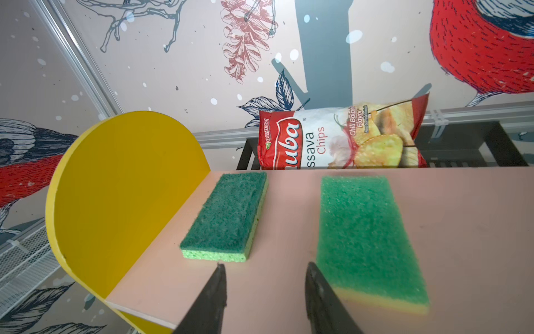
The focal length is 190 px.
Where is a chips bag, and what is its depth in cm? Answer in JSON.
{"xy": [360, 136], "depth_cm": 28.4}
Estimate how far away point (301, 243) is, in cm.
17.9
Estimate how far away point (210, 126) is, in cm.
49.5
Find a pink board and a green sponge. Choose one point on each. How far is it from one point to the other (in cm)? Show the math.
Pink board: at (468, 209), depth ≈ 17.4 cm
Green sponge: at (368, 265), depth ≈ 13.6 cm
Offset in the image plane ≈ 11.8 cm
Depth offset = 17.4 - 13.6 = 3.8 cm
Straight-line distance = √(offset in the image plane² + depth offset²) = √(11.8² + 3.8²) = 12.4 cm
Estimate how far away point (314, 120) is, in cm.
31.1
